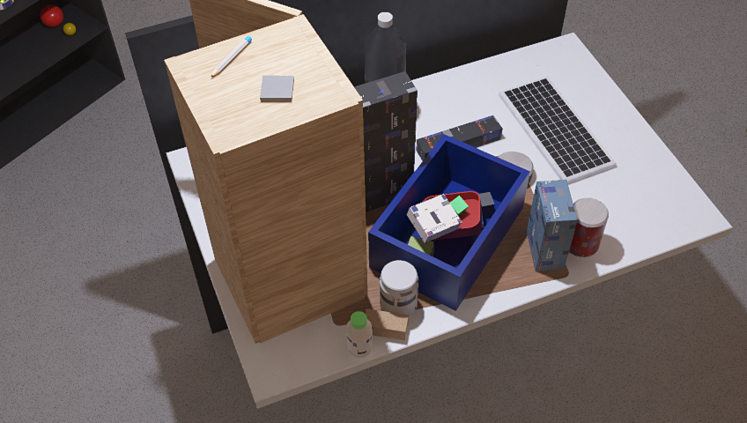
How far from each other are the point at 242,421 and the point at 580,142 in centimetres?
126.2

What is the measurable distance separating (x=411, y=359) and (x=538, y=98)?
3.175 feet

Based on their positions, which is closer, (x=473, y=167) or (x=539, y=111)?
(x=473, y=167)

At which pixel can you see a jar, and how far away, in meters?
[398,288], 1.715 meters

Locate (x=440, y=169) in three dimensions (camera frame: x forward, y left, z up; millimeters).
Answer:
(1968, -142, 89)

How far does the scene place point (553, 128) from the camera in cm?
207.7

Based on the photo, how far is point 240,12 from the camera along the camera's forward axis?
62.00 inches

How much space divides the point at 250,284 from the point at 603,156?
2.863ft

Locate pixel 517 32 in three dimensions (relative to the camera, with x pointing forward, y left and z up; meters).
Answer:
(2.317, -0.362, 0.451)

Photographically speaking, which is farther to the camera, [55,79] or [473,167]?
[55,79]

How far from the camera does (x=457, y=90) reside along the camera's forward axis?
85.76 inches

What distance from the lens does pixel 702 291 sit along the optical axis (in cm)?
288.1

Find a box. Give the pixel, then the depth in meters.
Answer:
(433,218), 1.797 meters

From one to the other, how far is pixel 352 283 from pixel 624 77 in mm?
2079

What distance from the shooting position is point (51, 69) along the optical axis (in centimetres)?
348.8

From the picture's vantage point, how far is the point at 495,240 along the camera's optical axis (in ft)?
6.066

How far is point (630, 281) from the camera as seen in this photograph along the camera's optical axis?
2.906m

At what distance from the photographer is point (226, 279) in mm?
1815

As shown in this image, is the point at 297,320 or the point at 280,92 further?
the point at 297,320
